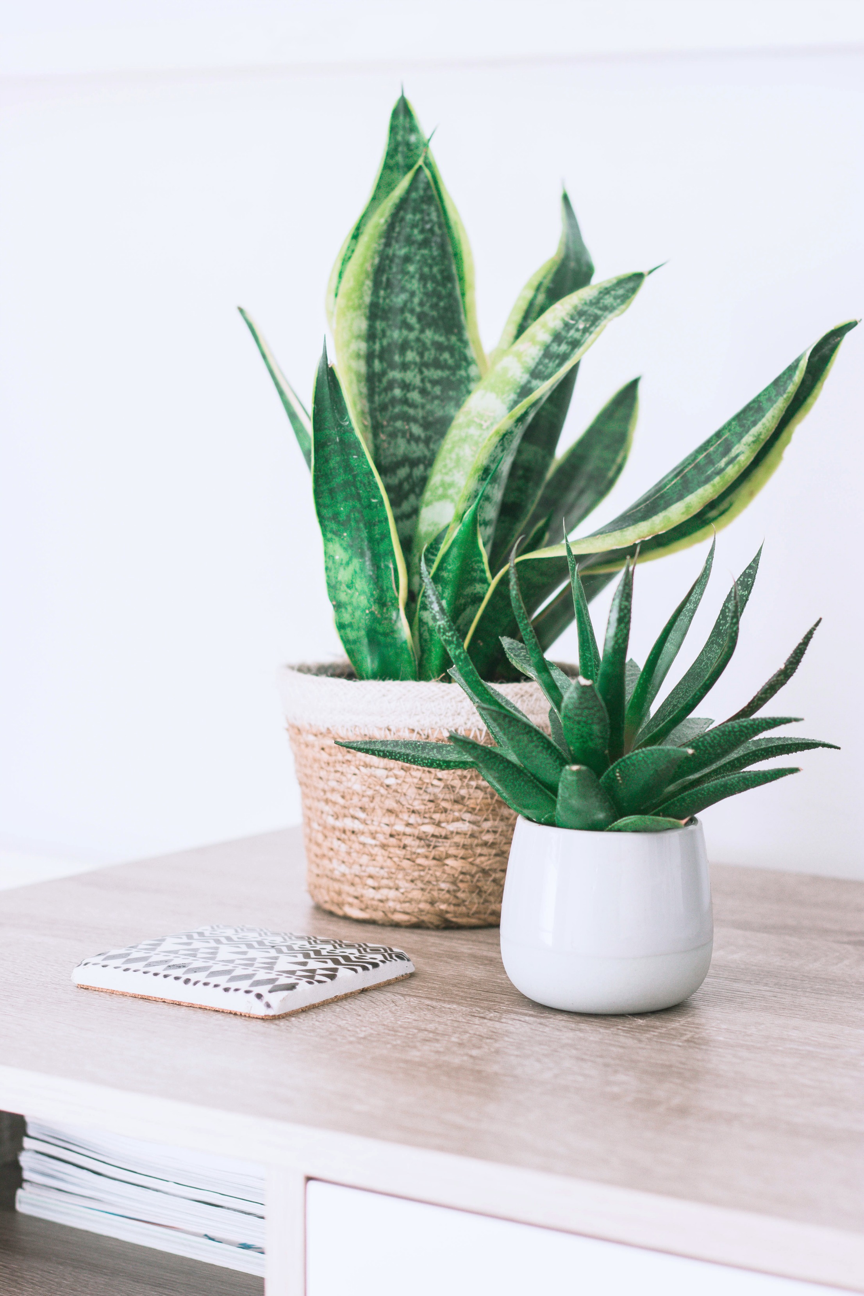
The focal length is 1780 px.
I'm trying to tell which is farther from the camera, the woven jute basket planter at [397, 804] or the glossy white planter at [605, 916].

The woven jute basket planter sits farther back.

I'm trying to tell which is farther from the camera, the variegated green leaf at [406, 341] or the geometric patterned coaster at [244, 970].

The variegated green leaf sits farther back.

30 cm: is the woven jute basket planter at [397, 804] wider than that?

No.

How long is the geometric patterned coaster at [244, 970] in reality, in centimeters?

About 13.4 cm.

